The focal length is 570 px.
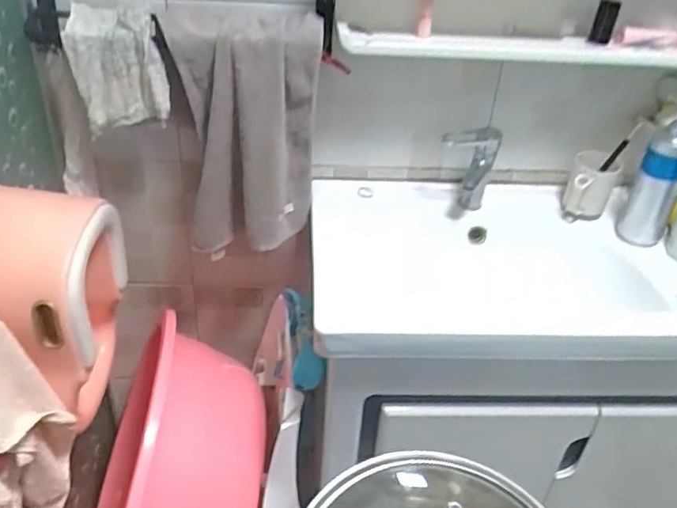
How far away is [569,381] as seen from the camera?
2.910ft

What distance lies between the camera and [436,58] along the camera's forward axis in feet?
3.25

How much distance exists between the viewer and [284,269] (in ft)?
4.14

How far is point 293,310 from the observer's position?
3.412ft

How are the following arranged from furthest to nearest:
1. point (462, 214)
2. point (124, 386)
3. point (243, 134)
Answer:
point (124, 386) → point (462, 214) → point (243, 134)

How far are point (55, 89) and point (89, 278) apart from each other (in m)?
0.41

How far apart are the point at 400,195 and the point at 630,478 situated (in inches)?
26.19

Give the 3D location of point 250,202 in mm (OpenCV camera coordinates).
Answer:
(-163, -94, 1055)

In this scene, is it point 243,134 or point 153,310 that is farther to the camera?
point 153,310

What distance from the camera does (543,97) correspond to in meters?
1.11

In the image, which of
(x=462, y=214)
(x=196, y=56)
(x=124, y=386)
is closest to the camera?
(x=196, y=56)

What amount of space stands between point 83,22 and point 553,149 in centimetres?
92.6

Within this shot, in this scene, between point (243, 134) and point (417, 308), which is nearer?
point (243, 134)

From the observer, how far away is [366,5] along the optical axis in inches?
41.23

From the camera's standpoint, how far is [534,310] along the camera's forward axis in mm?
1145

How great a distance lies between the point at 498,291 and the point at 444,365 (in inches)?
14.61

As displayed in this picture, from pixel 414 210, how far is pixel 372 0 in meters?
0.40

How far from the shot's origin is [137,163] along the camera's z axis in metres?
1.10

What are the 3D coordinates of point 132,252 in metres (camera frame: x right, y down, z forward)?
(-0.491, -0.005, 1.354)

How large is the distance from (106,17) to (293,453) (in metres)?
0.79

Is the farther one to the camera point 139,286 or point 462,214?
point 139,286

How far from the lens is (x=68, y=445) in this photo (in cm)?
94.2

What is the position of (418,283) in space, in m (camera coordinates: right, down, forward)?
(0.165, 0.061, 1.190)
